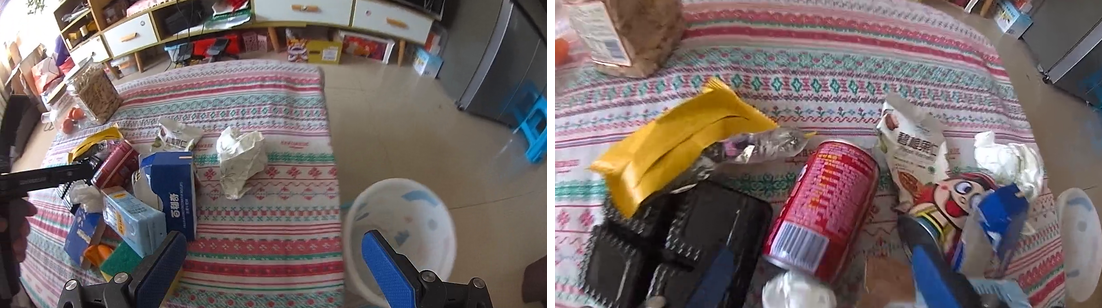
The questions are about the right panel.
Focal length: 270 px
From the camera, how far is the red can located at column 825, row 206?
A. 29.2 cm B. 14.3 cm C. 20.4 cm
B.
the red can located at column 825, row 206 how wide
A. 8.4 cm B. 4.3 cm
B.
